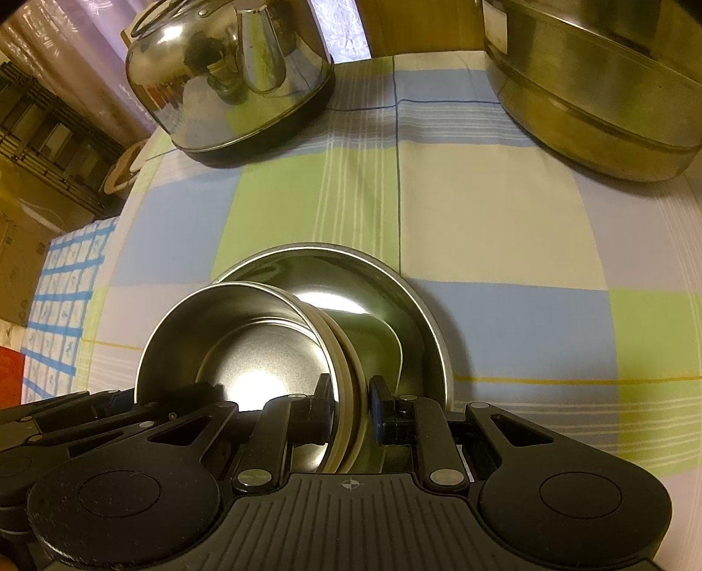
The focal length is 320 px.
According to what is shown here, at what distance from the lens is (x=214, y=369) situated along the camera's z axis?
0.171 meters

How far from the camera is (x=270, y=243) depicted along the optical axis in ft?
0.945

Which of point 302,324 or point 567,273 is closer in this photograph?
point 302,324

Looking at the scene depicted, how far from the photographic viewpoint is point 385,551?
3.9 centimetres

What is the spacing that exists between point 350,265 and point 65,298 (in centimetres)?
114.2

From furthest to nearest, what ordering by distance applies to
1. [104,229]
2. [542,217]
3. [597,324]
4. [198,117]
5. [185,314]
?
[104,229] > [198,117] > [542,217] > [597,324] > [185,314]

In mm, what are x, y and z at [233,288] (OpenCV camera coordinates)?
(-53, -7, 148)

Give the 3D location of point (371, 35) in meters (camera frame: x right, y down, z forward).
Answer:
(0.034, -0.365, 0.335)

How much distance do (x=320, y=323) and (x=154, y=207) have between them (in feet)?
1.175

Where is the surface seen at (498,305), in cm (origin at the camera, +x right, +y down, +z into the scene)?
(10.7, 0.1, 21.6)

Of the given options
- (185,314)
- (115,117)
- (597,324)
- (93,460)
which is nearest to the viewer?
(93,460)

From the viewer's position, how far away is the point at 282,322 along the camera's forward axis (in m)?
0.168

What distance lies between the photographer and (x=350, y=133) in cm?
31.4

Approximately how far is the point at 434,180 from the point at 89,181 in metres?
2.122

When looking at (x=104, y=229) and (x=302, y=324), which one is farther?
(x=104, y=229)

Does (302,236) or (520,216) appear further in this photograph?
(302,236)

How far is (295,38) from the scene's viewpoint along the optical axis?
24.1cm

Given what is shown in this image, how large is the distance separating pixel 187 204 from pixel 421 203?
26.5 centimetres

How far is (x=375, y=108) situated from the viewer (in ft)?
1.051

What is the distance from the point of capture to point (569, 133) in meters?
0.196

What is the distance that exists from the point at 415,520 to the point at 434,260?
21.4cm

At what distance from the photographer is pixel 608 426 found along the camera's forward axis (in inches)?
6.37

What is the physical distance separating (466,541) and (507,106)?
336mm
